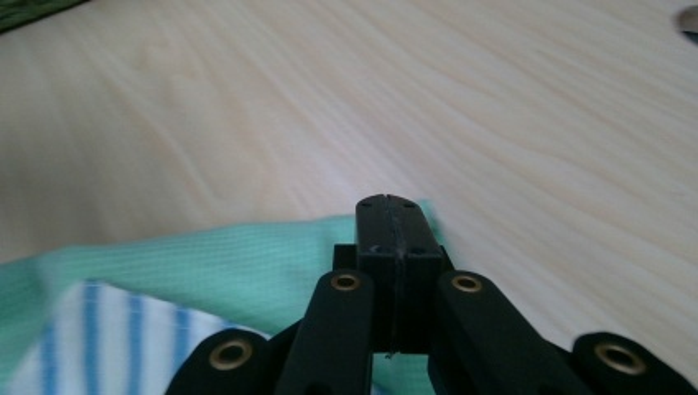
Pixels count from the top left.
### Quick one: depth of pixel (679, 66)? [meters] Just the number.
0.196

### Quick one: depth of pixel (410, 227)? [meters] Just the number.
0.083

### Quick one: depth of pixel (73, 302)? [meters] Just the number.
0.140

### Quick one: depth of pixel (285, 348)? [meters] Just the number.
0.061

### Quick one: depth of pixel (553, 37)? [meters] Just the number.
0.213

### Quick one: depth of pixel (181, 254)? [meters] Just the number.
0.146

